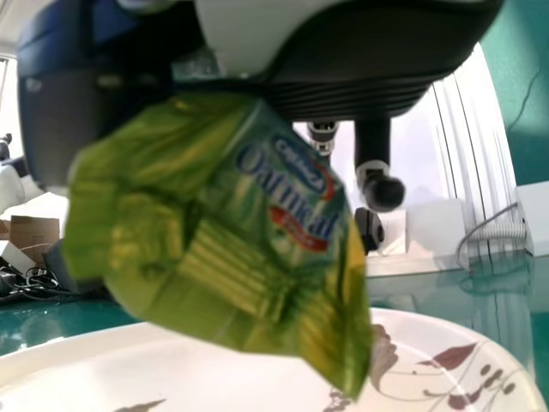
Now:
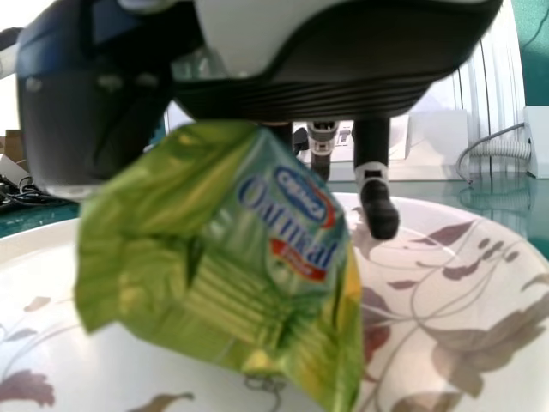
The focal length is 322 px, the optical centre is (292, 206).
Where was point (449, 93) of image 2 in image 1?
[442, 184]
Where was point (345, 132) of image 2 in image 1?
hidden
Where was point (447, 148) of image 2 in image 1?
[445, 239]
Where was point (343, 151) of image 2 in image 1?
hidden
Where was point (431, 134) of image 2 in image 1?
[428, 226]
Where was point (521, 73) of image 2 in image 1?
[510, 154]
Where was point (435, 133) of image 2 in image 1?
[432, 225]
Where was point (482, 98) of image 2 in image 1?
[474, 184]
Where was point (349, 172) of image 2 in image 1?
hidden
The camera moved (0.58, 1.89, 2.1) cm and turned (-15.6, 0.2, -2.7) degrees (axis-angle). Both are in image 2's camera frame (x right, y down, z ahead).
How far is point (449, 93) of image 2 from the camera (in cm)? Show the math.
Match in image 1: (442, 184)
Lens distortion: too large to triangulate
Depth ≈ 48.5 cm
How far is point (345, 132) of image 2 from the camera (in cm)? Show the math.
Match in image 1: hidden, so can't triangulate
Depth ≈ 50.0 cm
